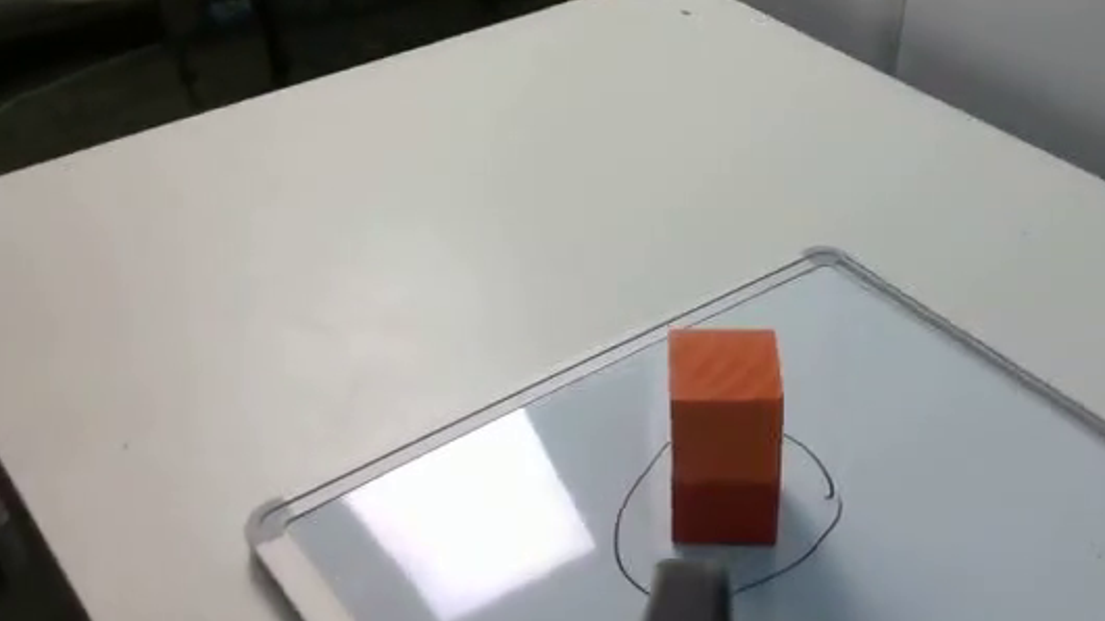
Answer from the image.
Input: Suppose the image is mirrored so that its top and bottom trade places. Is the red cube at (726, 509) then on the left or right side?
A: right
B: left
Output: A
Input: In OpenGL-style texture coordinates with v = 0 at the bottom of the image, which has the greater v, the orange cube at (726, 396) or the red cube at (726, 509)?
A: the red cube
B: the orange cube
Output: B
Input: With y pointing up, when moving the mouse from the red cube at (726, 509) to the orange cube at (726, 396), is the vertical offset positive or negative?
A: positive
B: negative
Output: A
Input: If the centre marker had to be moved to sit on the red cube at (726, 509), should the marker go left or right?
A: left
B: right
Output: B
